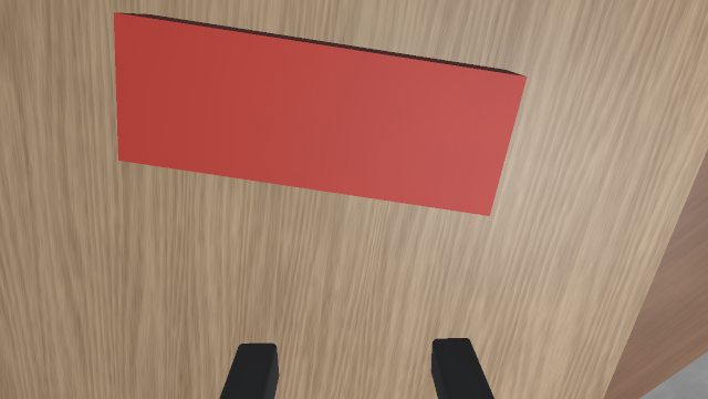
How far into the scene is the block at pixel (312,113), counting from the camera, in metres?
0.173 meters
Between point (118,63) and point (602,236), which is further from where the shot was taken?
point (602,236)
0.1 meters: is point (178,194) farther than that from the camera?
yes
